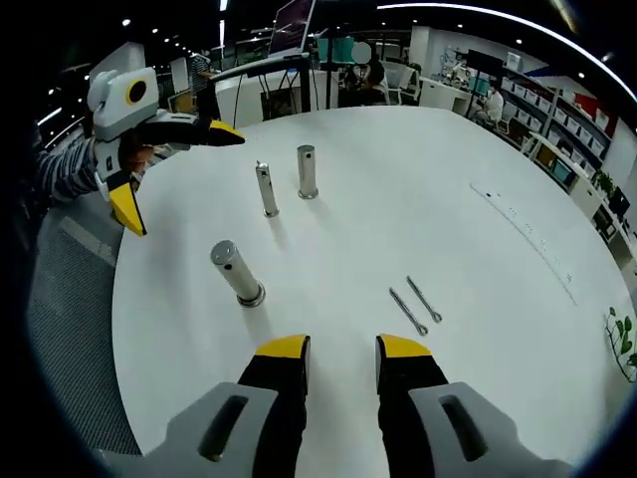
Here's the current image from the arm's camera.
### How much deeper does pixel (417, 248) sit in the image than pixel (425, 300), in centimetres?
4

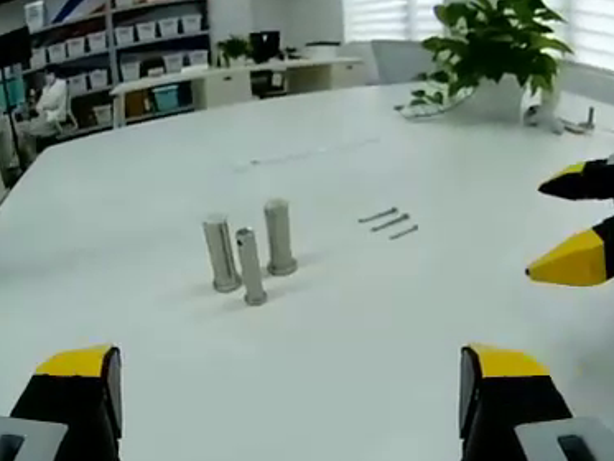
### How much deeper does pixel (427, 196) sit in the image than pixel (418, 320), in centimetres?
17

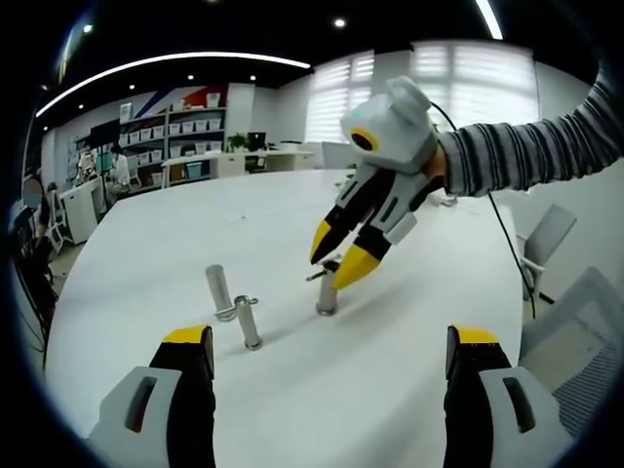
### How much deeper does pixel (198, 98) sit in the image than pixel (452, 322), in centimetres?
320

